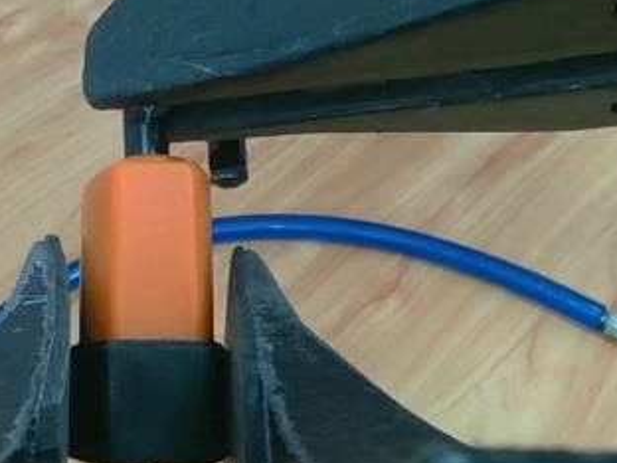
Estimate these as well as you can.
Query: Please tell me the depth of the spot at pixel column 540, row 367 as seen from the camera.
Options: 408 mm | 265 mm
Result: 408 mm
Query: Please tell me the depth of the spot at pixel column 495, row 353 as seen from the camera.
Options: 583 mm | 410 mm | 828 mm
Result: 410 mm
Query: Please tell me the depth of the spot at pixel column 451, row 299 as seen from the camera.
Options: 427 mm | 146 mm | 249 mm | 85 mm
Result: 427 mm
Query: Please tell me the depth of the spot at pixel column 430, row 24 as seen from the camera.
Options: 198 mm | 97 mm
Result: 97 mm
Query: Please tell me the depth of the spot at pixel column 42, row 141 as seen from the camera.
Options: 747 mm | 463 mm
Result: 463 mm
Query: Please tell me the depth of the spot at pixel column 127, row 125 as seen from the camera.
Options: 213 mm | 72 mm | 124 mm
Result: 124 mm
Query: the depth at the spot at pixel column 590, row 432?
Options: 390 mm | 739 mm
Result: 390 mm
